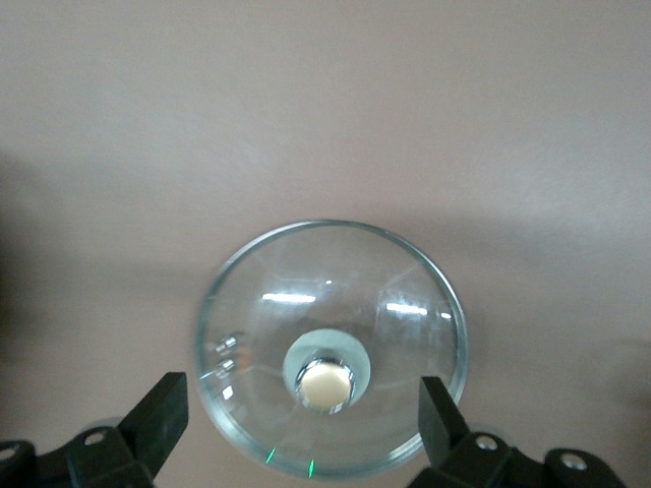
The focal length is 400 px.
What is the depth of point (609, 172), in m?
0.326
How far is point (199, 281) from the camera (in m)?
0.346
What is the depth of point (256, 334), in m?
0.351
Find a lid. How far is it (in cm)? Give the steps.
Pixel: (336, 296)
Edge pixels: (194, 350), (467, 350)
Size in the image = 467 - 194 = 273 px
Real size ≈ 24.3 cm
Distance from the camera = focal length · real size / size in the image = 400 · 24.3 / 273 = 35.6 cm
